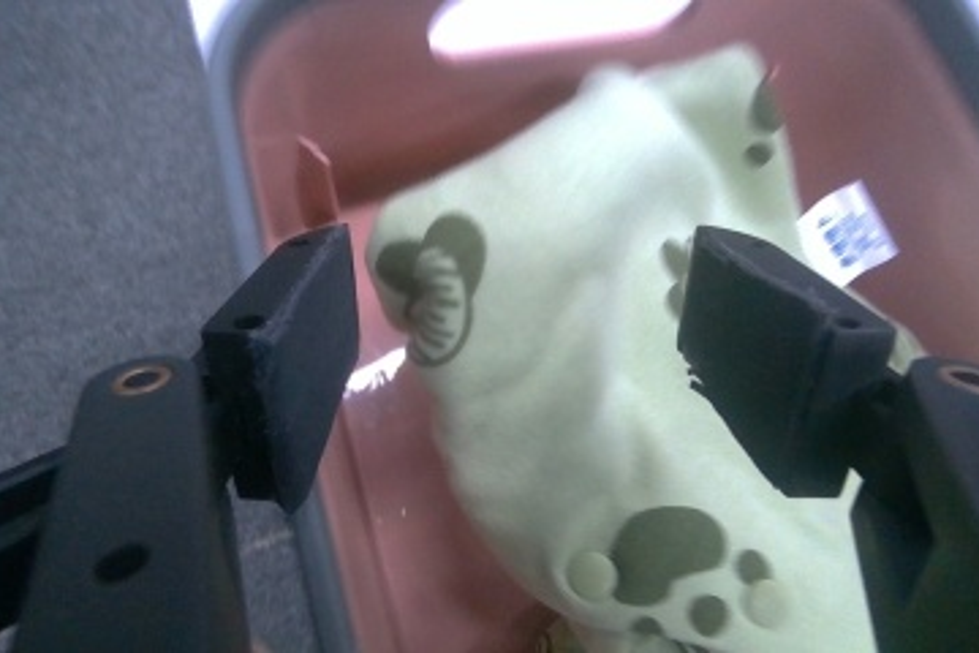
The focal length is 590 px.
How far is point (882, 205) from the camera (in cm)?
18.5
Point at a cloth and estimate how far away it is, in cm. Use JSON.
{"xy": [545, 450], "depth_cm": 10.7}
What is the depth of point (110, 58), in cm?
89.8
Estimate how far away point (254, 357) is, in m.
0.074
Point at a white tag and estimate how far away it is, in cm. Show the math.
Pixel: (849, 232)
Endpoints: (824, 199), (862, 274)
Size in pixels = sqrt((862 - 824)^2 + (274 - 199)^2) = 84 px
Physical size: about 2.9 cm
Depth = focal length * physical size / size in pixels = 590 * 2.9 / 84 = 20.4 cm
